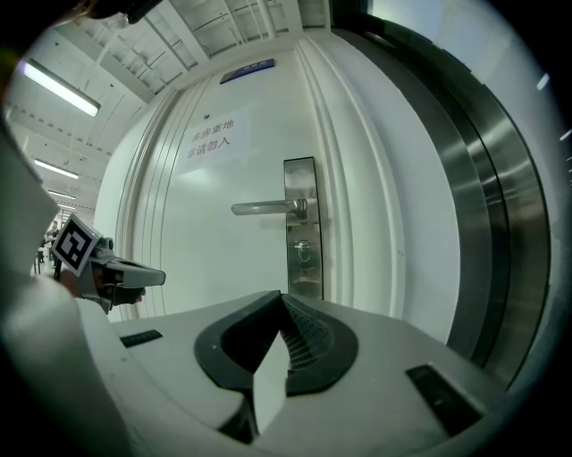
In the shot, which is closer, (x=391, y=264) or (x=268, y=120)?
(x=391, y=264)

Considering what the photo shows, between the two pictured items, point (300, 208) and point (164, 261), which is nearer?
point (300, 208)

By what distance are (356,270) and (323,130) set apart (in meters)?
0.299

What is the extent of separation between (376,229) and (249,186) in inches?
11.20

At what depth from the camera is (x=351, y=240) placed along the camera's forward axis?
0.216 meters

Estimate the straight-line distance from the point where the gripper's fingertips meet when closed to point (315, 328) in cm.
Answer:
4.8

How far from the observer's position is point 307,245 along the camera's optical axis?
260 mm

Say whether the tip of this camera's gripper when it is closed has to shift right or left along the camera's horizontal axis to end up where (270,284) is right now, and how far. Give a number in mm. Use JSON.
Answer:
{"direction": "left", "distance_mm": 24}

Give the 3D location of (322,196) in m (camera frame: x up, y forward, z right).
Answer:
(0.064, 0.271, 0.077)

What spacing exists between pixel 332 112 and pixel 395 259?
1.122 ft

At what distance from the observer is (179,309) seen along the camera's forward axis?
30.8 cm

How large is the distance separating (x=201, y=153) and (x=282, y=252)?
1.356 feet

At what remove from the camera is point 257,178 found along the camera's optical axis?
313 mm

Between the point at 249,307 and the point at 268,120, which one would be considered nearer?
the point at 249,307

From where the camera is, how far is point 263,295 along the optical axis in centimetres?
9.6

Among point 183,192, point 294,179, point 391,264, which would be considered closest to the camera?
point 391,264

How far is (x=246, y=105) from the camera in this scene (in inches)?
14.63

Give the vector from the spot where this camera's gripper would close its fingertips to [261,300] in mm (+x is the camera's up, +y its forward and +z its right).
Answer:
(0, -16, -10)

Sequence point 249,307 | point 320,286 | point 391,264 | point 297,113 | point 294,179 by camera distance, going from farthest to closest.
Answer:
point 297,113 > point 294,179 > point 320,286 > point 391,264 > point 249,307

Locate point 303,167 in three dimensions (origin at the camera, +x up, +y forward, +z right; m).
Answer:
(0.137, 0.289, 0.041)

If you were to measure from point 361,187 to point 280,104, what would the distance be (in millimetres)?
376

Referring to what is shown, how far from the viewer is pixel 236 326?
0.061 m

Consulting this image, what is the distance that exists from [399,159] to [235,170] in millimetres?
390

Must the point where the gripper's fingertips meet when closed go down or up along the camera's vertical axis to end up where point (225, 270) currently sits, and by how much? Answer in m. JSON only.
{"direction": "down", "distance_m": 0.049}

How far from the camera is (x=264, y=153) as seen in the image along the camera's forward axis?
32.0 centimetres

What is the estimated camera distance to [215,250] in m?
0.308

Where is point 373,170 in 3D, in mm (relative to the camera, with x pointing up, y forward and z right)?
(103, 209, 159)
